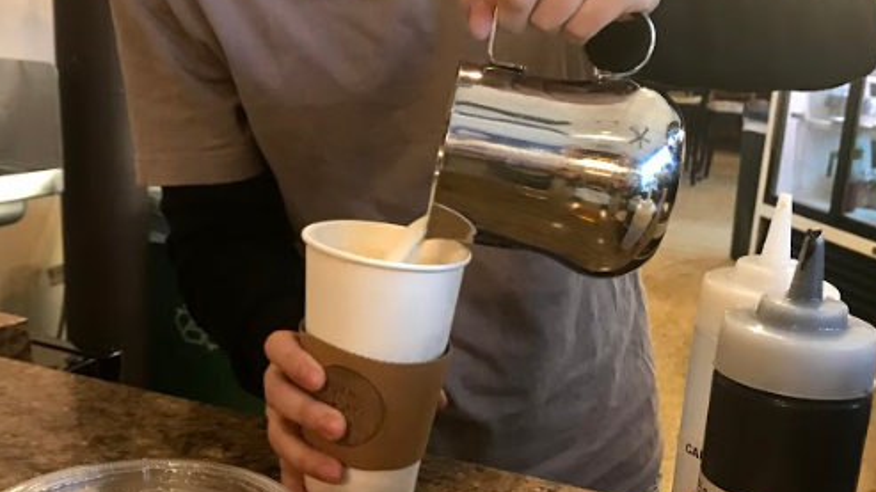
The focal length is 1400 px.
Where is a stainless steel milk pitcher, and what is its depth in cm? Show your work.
Pixel: (562, 164)
Opposite edges: (446, 130), (674, 196)
Apparent size = sqrt((674 - 446)^2 + (196 - 130)^2) = 237 px
Real size ≈ 10.5 cm
Distance from the camera = focal length * real size / apparent size = 1400 * 10.5 / 237 = 62.0 cm
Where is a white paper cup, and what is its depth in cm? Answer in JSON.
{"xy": [377, 334], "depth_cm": 61.4}
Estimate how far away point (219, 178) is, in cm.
89.5
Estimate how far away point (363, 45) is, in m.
0.848
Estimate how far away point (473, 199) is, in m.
0.627
